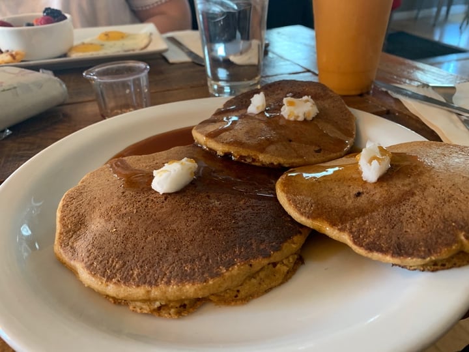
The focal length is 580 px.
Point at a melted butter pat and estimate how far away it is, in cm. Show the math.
Position in the image: (373, 161)
Edge pixels: (369, 182), (377, 144)
Apparent size = sqrt((377 - 369)^2 + (182 - 144)^2) = 39 px
Physical size: about 2.6 cm
Distance = focal length * physical size / apparent size = 580 * 2.6 / 39 = 38.7 cm
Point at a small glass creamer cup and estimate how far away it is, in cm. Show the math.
Position in the image: (120, 87)
Edge pixels: (92, 85), (148, 87)
Apparent size = sqrt((148 - 92)^2 + (87 - 85)^2) = 56 px
Physical size: about 5.5 cm
Distance = focal length * physical size / apparent size = 580 * 5.5 / 56 = 57.0 cm
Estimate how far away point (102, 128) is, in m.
0.495
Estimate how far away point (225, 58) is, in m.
0.587
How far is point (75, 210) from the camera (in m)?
0.405
